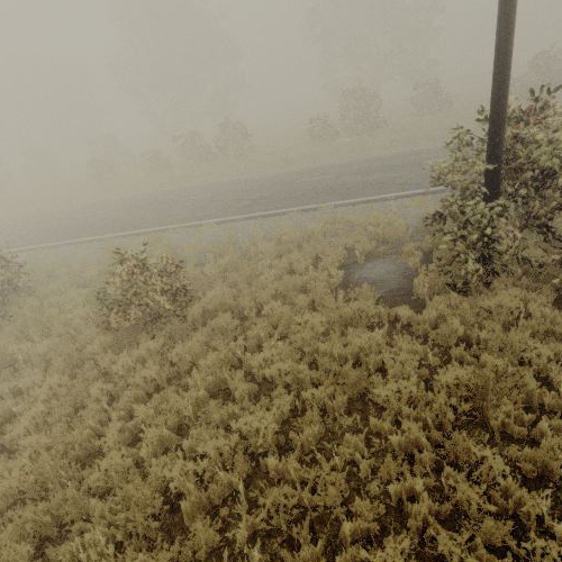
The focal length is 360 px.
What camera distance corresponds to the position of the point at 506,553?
4.01 meters

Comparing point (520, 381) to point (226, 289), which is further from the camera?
point (226, 289)

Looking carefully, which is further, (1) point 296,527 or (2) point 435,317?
(2) point 435,317

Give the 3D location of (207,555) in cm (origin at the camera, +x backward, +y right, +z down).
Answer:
(-446, -87, 319)

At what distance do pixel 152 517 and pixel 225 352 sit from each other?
270cm

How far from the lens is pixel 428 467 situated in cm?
477

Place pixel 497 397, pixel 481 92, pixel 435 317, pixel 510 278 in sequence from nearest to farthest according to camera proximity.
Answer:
pixel 497 397 < pixel 435 317 < pixel 510 278 < pixel 481 92

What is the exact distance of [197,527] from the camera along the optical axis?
437cm

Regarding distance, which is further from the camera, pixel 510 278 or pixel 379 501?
pixel 510 278

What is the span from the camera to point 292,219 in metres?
13.2

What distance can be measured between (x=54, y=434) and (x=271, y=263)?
6.38 metres

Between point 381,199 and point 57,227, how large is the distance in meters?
15.2

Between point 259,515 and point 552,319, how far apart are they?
19.1 ft

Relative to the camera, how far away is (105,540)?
4414 mm

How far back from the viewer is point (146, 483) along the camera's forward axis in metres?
4.87

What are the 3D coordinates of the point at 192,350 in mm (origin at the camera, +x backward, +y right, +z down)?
(-7295, -1772, 1356)

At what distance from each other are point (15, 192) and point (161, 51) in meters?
20.6

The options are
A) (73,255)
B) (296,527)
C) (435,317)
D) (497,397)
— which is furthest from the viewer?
(73,255)

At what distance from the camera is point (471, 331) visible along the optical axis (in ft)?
22.7

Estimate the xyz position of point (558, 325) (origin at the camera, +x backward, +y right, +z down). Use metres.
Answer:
(-6.42, 4.82, 0.75)

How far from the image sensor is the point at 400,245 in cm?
1020
